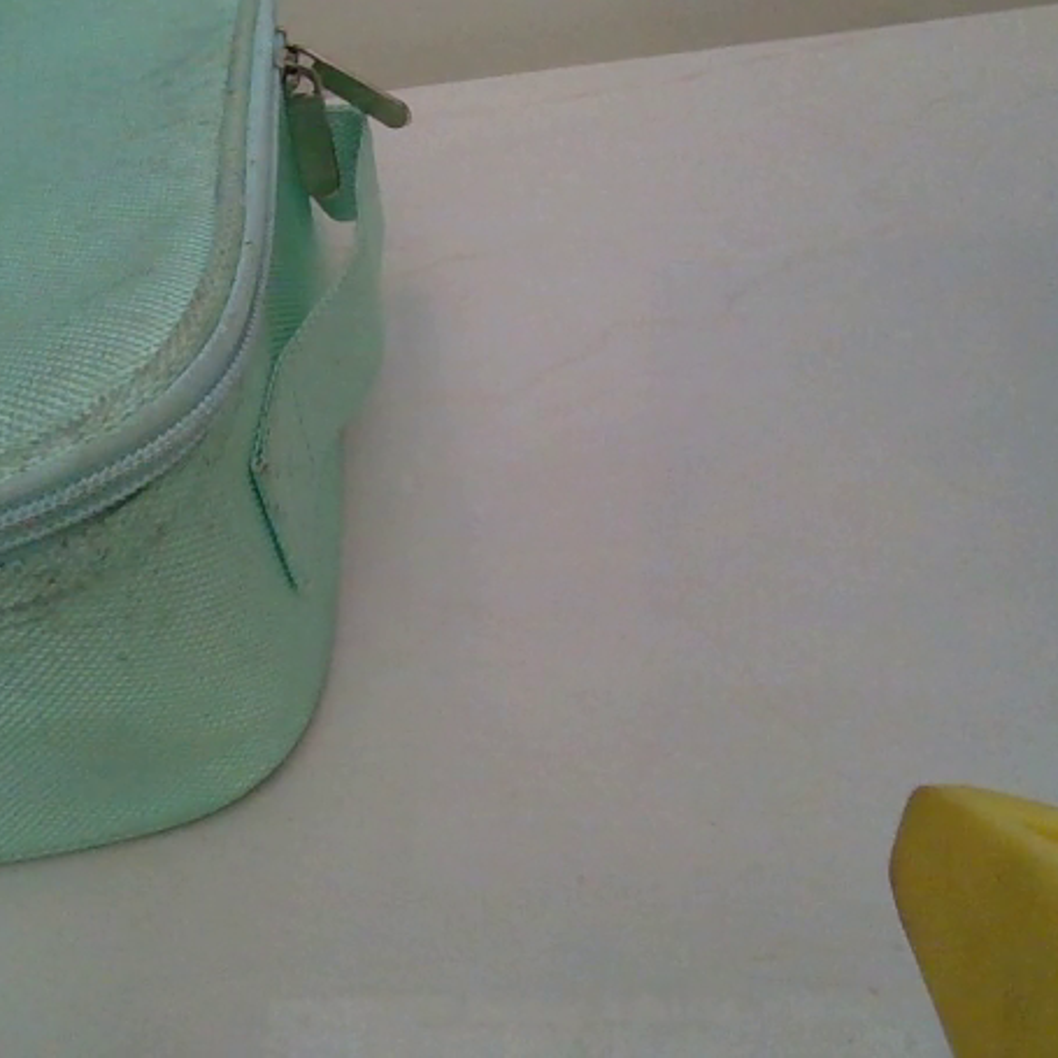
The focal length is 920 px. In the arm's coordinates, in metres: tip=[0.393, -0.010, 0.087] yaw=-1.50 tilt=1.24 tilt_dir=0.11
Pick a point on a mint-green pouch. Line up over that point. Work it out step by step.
Mint-green pouch: at (24, 347)
Going straight down, the gripper lands at: (489, 1043)
Gap right in the image: about -0.059 m
Gap up in the image: about 0.073 m
Image right, in the arm's axes = (cos(yaw), sin(yaw)) = (cos(-1.50), sin(-1.50)) = (0.071, -0.997)
Image up, in the arm's axes = (-sin(yaw), cos(yaw)) = (0.997, 0.071)
Move = gap right * image right + gap up * image up = -0.059 * (0.071, -0.997) + 0.073 * (0.997, 0.071) = (0.069, 0.064) m
Target = tip + move = (0.393, -0.010) + (0.069, 0.064) = (0.462, 0.054) m
Distance to move = sqrt(0.069^2 + 0.064^2) = 0.094 m
Already lined up (within 0.02 m)? 0.094 >= 0.02, so no
